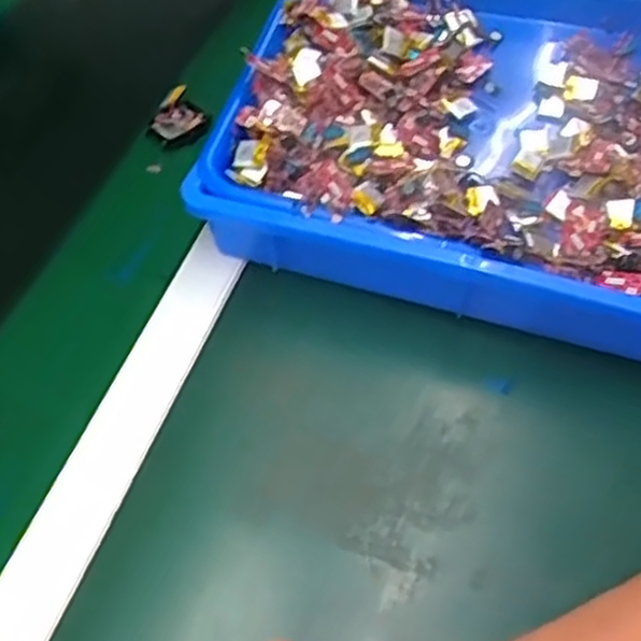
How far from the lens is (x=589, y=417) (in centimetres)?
47.5

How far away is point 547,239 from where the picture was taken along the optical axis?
50.6cm

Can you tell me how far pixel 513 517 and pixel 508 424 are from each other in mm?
56

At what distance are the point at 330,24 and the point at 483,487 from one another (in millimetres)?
333

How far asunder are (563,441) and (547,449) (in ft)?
0.04

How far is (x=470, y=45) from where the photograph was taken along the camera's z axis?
57.5 centimetres

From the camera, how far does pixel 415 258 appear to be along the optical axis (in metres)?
0.47

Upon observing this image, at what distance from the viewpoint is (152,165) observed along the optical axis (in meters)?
0.62

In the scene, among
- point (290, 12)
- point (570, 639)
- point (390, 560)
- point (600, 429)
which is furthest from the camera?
point (290, 12)

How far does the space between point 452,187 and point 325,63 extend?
12.1 centimetres

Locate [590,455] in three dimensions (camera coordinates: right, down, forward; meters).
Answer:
(0.156, 0.078, 0.462)

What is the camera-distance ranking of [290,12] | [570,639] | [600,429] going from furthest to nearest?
[290,12]
[600,429]
[570,639]

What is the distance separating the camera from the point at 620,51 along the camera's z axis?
1.849ft

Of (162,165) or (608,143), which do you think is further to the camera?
(162,165)

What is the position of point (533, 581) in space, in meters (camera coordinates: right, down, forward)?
(0.111, 0.135, 0.418)

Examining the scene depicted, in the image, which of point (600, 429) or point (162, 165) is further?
point (162, 165)

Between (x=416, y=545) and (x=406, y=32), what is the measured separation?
0.35 metres

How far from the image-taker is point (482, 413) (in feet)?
1.56

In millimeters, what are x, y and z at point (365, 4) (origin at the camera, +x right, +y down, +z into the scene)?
(32, -228, 575)

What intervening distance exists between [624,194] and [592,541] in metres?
0.21

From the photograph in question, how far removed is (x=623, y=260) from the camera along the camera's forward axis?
0.46 metres

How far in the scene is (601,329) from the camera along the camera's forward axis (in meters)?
0.47

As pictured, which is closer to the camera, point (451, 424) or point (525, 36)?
point (451, 424)
